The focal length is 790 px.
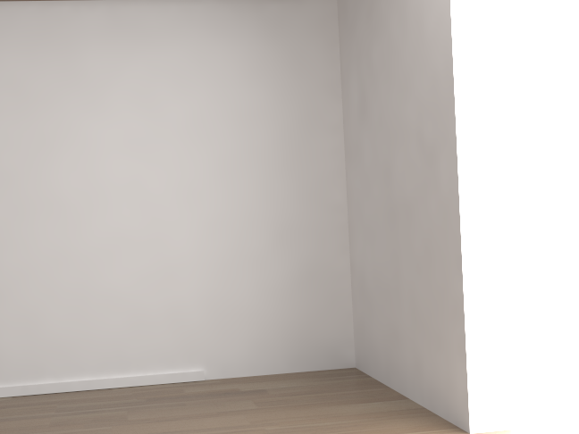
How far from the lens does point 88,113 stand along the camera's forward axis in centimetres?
487

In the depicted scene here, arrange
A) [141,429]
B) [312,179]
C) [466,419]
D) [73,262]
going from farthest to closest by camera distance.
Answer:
[312,179] → [73,262] → [141,429] → [466,419]

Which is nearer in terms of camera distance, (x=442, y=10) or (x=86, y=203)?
(x=442, y=10)

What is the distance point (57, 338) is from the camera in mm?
4808

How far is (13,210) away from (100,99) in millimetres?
868

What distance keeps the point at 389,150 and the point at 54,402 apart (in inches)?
94.7

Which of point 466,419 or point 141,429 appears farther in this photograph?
point 141,429

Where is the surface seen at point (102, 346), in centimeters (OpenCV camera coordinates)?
(-117, 81, 487)

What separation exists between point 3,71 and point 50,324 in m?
1.58

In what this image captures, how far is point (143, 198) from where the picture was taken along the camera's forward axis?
16.2 feet

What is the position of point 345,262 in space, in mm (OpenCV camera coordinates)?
(363, 296, 5213)

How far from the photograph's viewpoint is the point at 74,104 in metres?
4.85

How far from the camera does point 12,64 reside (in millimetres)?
4773

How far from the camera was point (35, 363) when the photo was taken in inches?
188

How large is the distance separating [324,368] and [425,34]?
7.60 ft

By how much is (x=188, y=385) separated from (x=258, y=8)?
2.43 metres

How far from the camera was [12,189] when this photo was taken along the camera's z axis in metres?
4.76

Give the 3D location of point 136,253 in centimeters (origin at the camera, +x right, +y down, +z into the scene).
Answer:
(-96, 23, 492)

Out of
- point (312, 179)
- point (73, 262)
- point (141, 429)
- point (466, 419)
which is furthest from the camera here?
point (312, 179)

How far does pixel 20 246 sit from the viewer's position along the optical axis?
4765mm

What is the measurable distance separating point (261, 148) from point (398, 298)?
1391mm

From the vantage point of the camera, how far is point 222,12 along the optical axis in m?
5.06

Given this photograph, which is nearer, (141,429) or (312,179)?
(141,429)
